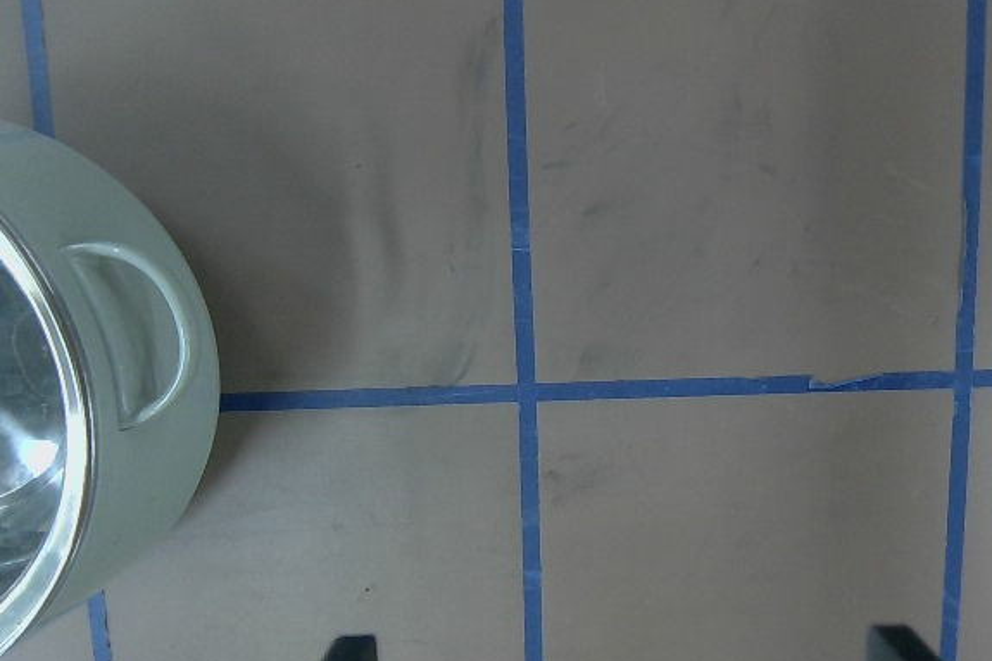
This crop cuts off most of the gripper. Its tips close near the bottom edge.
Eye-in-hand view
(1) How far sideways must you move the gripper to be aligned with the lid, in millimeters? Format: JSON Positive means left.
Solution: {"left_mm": 262}
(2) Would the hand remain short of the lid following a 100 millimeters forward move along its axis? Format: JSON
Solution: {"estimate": true}
